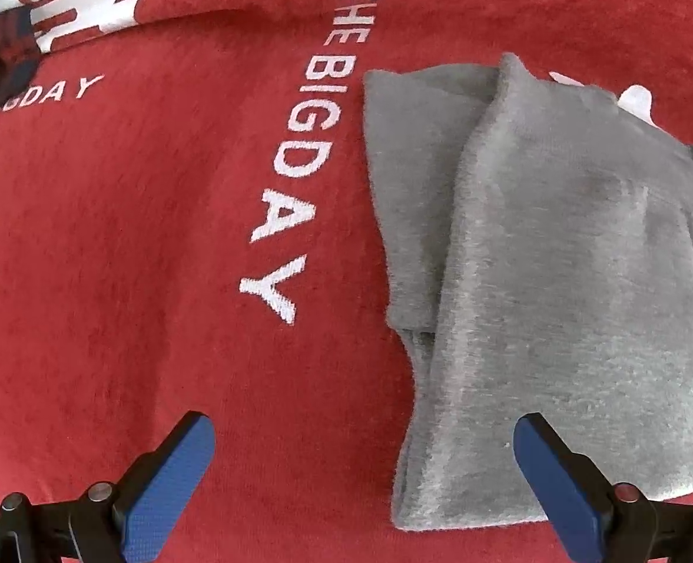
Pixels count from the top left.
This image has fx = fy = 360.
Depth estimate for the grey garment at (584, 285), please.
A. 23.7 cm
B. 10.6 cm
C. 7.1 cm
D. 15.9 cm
D

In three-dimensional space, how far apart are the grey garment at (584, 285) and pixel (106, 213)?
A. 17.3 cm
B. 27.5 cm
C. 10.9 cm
B

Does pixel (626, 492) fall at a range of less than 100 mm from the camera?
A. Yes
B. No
A

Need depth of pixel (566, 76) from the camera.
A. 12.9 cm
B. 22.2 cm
B

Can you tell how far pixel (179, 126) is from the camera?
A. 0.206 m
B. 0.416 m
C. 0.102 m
A

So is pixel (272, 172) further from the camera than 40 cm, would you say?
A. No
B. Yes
A

